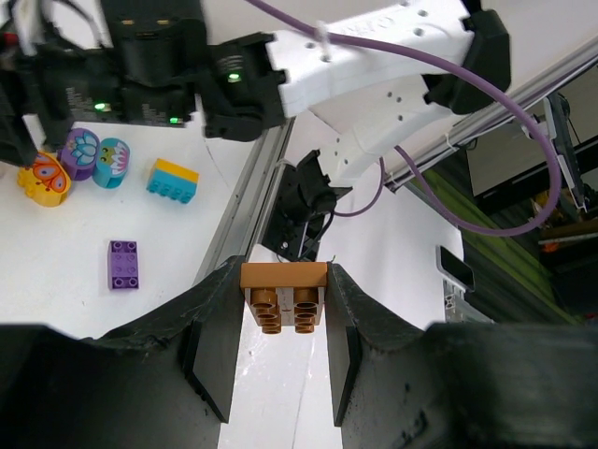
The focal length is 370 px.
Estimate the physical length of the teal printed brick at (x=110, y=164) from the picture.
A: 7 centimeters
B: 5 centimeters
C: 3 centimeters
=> A
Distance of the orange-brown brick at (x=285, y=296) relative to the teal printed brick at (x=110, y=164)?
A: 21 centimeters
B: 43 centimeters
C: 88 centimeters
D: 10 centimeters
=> B
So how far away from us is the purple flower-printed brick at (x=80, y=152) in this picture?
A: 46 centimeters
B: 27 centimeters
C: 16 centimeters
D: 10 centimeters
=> A
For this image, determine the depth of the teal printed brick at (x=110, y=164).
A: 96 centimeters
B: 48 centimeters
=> B
